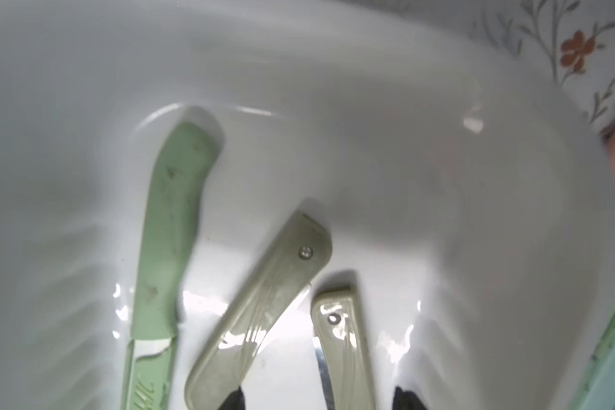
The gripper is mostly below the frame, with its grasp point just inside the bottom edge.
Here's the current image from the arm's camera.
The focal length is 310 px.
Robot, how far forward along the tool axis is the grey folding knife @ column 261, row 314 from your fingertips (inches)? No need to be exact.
about 2 in

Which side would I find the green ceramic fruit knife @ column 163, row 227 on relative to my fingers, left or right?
left

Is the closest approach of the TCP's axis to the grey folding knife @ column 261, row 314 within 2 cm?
no

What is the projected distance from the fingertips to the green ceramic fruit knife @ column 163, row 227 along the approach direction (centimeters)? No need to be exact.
about 5 cm

